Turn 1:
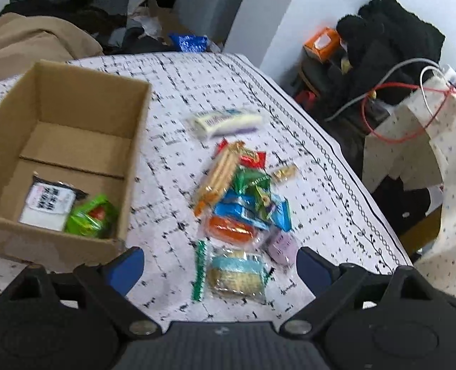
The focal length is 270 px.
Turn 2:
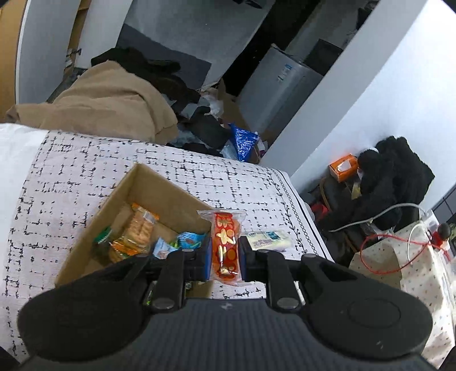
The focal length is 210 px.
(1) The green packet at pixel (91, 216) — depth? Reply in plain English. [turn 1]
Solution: Its depth is about 22.4cm.
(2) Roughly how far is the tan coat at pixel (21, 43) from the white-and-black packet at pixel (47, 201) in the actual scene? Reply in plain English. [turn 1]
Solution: 60.0cm
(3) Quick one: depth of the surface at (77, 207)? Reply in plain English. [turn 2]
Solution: It's 27.9cm away.
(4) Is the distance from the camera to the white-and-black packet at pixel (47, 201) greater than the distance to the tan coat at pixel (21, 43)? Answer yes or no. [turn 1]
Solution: No
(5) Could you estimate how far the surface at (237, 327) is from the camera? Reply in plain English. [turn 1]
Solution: Its depth is about 5.9cm.
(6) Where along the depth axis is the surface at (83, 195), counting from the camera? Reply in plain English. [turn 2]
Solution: Looks like 29.9cm.
